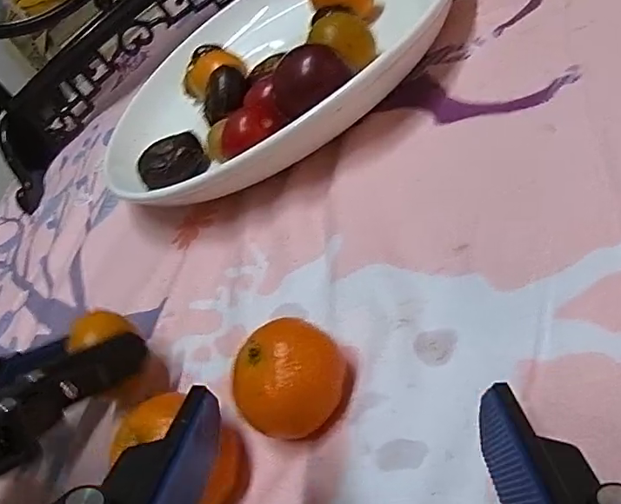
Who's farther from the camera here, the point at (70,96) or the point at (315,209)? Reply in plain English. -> Seen from the camera, of the point at (70,96) and the point at (315,209) the further one is the point at (70,96).
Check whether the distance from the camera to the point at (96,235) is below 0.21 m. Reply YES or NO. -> NO
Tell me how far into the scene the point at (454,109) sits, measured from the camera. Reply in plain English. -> Measured from the camera, the point at (454,109) is 0.227 m away.
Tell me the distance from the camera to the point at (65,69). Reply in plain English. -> From the viewpoint of this photo, the point at (65,69) is 0.507 m away.
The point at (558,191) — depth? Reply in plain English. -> The camera sees the point at (558,191) at a depth of 0.168 m.
